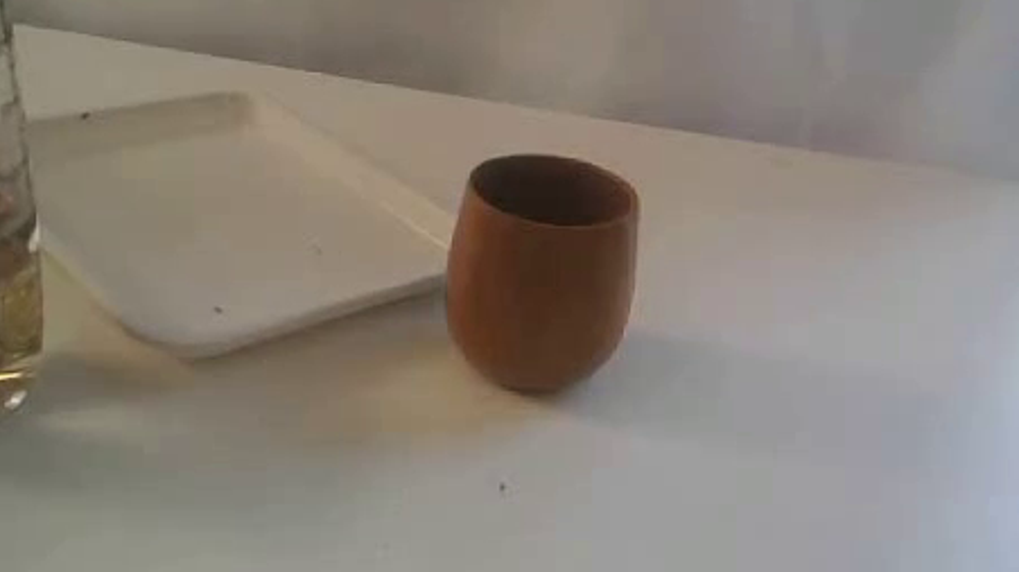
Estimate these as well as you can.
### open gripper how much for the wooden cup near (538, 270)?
about 2.8 inches

